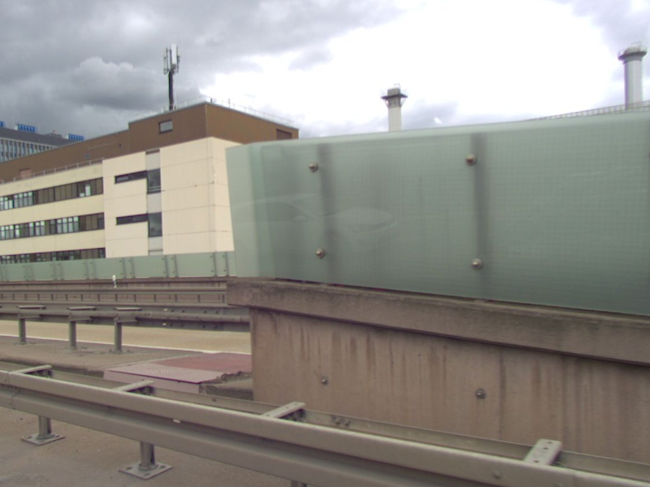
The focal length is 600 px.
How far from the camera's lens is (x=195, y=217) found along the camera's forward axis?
5247cm

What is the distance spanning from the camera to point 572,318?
3340 millimetres

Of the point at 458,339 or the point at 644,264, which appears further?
the point at 458,339

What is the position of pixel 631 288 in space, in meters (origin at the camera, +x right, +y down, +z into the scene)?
(1.57, 0.24, 3.44)

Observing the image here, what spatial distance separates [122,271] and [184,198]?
25629mm

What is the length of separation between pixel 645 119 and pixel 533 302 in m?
1.03

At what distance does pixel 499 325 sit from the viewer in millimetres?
3533

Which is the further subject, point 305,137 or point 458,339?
point 305,137

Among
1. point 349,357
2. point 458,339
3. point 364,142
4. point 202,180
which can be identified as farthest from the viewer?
point 202,180

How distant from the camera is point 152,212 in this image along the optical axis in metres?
55.3

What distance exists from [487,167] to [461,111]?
1.36 feet

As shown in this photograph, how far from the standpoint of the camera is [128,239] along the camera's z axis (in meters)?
56.7

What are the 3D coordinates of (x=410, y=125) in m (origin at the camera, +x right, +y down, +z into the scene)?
(0.52, -0.72, 3.95)

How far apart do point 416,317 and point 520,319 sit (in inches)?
24.0

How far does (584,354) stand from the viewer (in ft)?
11.3

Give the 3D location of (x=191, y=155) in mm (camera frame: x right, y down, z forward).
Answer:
(-11983, -7697, 52778)

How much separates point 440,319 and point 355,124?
4.56 feet

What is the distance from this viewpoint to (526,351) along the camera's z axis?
3.58 metres

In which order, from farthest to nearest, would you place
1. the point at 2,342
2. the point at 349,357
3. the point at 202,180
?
1. the point at 202,180
2. the point at 2,342
3. the point at 349,357

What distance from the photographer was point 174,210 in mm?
53799

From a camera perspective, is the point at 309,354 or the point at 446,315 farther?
the point at 309,354

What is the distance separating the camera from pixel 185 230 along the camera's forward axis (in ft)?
174

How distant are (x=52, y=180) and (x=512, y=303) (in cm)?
8094
